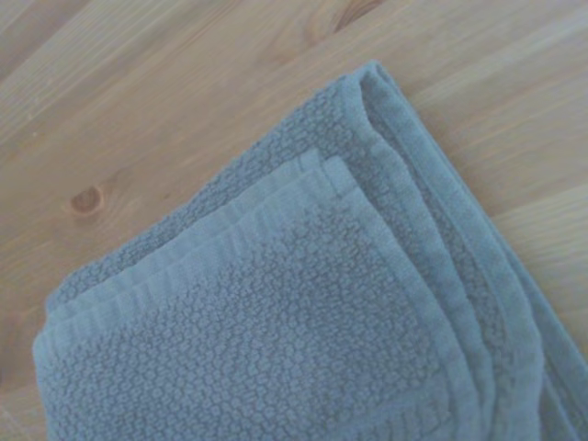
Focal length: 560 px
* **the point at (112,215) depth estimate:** 11.7 inches
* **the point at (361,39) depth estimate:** 8.7 inches
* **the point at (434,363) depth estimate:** 7.0 inches
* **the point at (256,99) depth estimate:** 9.8 inches
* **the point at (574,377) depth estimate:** 6.7 inches
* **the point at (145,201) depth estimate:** 11.1 inches
